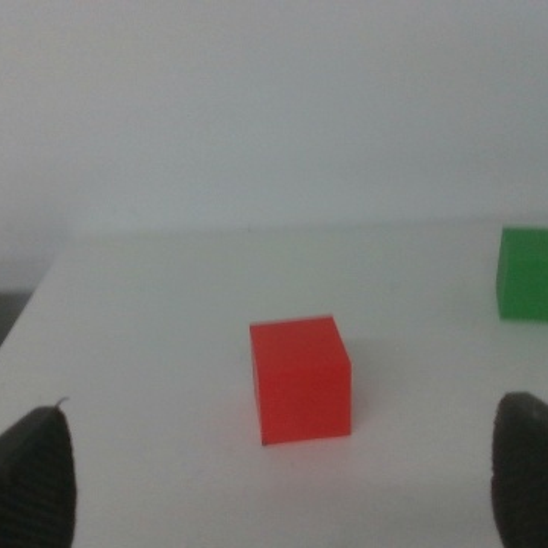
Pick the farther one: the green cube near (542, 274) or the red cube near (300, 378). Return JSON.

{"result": "green cube"}

